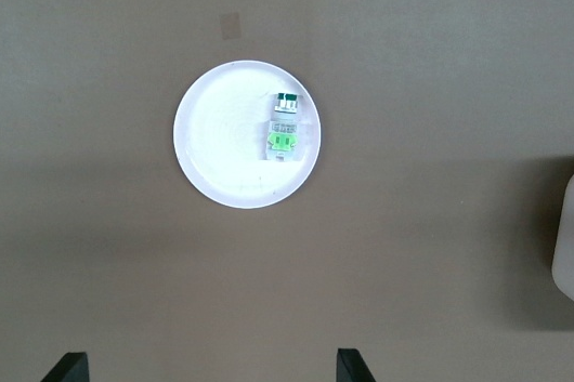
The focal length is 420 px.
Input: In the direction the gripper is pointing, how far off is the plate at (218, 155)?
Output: 15.4 inches
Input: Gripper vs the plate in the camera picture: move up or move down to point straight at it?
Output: up
